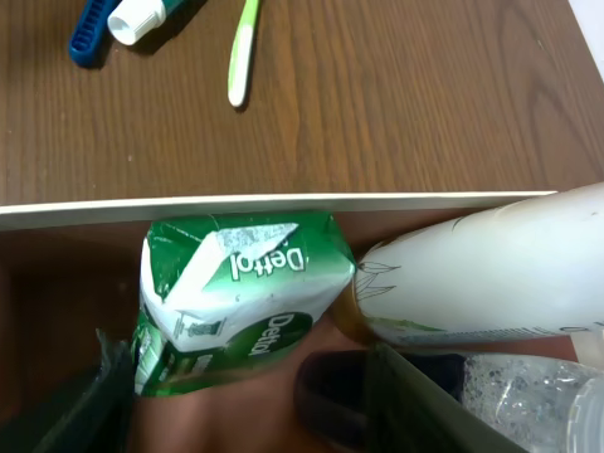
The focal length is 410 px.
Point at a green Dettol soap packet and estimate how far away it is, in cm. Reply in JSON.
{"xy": [246, 274], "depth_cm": 10.0}
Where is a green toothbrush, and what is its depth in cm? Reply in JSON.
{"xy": [246, 32], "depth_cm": 22.4}
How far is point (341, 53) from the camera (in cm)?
25.9
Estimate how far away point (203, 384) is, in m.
0.143
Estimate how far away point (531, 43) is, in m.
0.344
